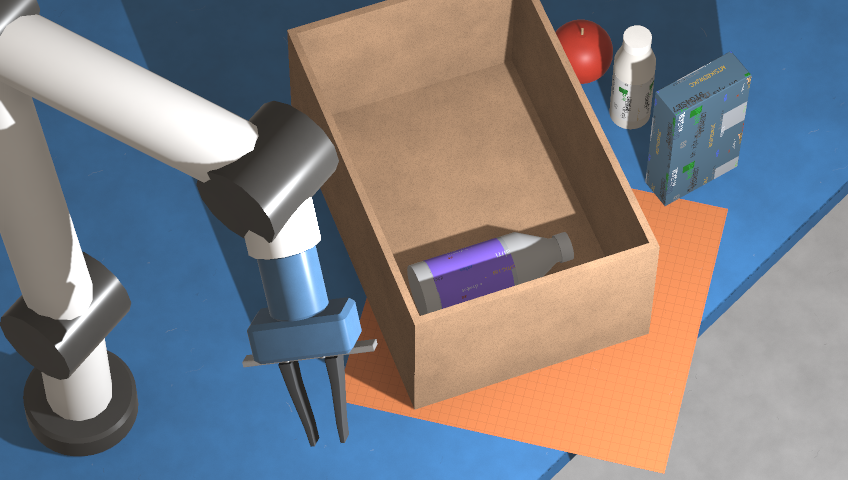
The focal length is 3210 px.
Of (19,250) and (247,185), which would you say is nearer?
(247,185)

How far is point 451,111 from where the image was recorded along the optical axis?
348.5 centimetres

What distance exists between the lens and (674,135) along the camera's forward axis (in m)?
3.310

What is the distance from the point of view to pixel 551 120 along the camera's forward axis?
343.2 cm

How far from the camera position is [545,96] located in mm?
3426

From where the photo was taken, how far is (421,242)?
3396 mm

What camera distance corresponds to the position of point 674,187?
11.162 ft

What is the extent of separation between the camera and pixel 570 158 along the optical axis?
3.403 metres

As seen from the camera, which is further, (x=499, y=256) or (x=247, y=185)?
(x=499, y=256)

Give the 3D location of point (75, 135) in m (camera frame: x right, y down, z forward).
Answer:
(-0.376, -0.113, 3.470)

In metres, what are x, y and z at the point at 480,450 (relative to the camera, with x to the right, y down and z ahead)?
(0.057, 0.214, 3.267)

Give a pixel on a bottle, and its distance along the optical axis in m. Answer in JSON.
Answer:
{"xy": [633, 79], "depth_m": 3.399}

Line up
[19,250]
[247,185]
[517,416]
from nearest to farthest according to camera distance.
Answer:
[247,185], [19,250], [517,416]

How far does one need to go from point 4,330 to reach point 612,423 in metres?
0.629

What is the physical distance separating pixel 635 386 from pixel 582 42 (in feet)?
1.304

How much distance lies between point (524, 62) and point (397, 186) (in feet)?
0.641

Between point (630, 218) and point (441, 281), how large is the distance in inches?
8.25

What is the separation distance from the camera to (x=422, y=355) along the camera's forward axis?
320.3 cm
